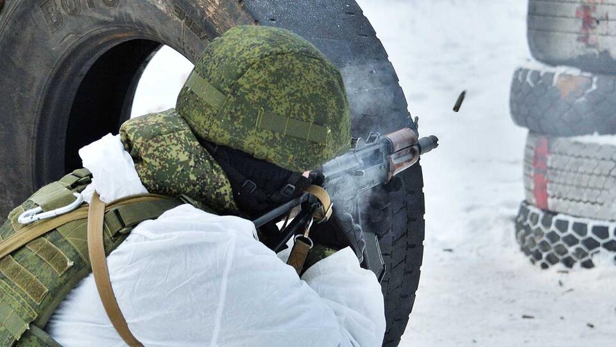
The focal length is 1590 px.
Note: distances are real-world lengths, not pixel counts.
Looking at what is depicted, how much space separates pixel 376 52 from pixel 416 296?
110 inches

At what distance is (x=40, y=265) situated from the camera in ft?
10.0

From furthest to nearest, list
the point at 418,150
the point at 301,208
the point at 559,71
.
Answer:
1. the point at 559,71
2. the point at 418,150
3. the point at 301,208

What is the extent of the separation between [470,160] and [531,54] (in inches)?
95.5

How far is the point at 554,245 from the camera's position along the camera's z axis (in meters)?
7.41

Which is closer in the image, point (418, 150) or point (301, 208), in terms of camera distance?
point (301, 208)

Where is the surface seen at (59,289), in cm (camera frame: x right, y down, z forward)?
(-47, 22, 301)

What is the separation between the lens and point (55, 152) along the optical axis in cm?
547

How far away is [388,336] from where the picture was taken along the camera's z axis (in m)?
5.04

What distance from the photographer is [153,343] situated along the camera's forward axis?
9.64 feet

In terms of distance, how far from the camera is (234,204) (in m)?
3.28

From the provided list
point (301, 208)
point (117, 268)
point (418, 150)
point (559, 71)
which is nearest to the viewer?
point (117, 268)

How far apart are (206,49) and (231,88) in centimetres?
24

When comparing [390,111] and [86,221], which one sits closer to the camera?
[86,221]

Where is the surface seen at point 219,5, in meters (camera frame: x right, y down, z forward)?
(-0.23, -0.43, 4.09)

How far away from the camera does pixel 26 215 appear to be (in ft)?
10.6

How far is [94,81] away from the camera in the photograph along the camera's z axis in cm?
546

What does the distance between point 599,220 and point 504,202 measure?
166 centimetres

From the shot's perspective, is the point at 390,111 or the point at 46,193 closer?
the point at 46,193

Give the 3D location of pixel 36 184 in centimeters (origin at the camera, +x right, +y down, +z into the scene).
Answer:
(-94, 4, 551)

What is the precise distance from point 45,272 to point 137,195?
23cm

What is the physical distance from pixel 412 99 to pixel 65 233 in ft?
28.1

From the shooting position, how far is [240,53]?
323 centimetres
